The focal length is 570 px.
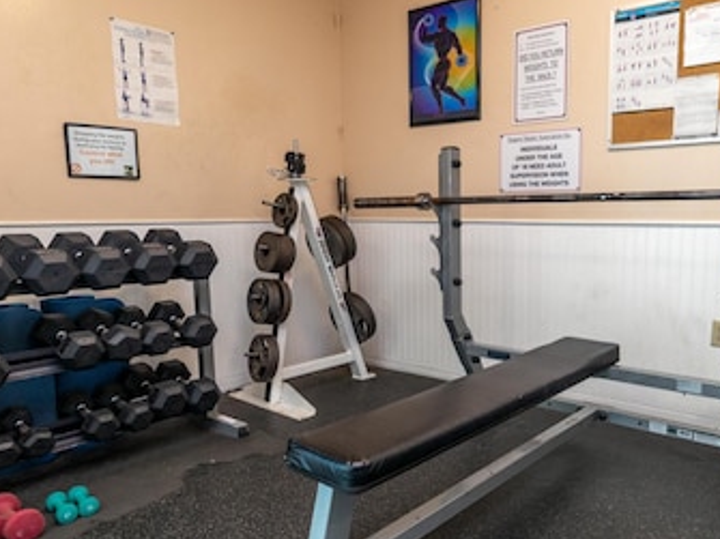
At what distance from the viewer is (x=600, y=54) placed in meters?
2.66

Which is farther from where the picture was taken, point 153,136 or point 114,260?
point 153,136

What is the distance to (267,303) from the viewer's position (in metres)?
3.11

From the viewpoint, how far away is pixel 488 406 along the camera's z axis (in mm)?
1526

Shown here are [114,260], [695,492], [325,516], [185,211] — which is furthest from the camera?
[185,211]

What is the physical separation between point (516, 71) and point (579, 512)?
2.24 metres

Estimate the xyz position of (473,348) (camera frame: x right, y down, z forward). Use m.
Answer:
(0.55, 0.38, 2.65)

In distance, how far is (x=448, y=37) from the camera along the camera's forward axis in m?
3.34

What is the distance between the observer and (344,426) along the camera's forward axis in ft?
4.60

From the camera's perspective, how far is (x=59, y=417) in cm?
253

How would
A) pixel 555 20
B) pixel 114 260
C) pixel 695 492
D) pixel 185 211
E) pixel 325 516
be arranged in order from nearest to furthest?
1. pixel 325 516
2. pixel 695 492
3. pixel 114 260
4. pixel 555 20
5. pixel 185 211

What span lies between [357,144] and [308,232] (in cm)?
99

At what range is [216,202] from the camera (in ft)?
11.4

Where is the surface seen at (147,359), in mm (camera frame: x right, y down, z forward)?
(-1027, 462, 3171)

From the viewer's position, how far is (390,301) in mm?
3823

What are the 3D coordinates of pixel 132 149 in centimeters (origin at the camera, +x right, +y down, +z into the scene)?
(-107, -59, 313)

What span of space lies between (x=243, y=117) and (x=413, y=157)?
1008 mm

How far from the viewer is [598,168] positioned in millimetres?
2719

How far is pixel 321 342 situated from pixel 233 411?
93 cm

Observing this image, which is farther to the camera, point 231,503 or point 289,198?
point 289,198

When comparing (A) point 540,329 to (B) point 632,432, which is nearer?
(B) point 632,432

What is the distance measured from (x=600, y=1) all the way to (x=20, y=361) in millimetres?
2895

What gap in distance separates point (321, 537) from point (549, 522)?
0.90 metres
